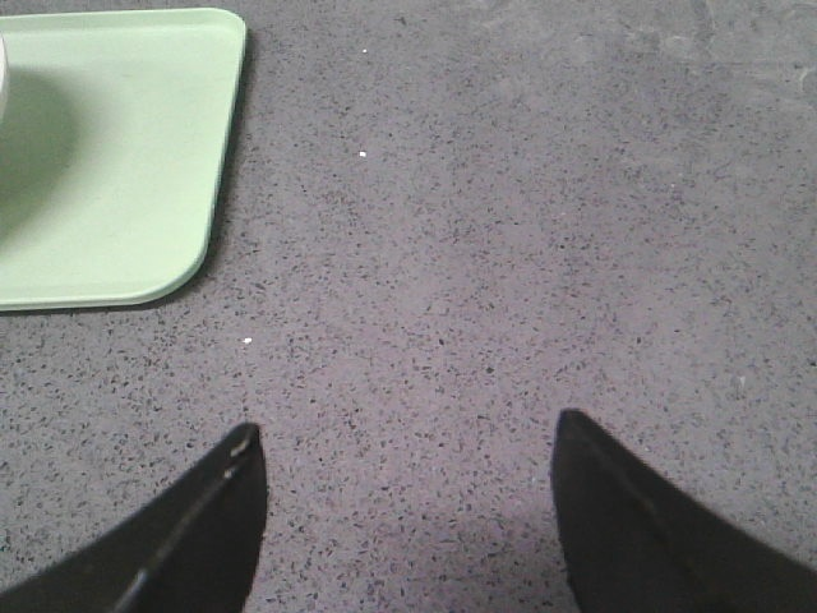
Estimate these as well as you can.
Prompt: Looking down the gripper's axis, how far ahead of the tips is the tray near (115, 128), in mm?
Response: 313 mm

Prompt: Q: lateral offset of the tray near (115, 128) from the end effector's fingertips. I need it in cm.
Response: 18.9 cm to the left

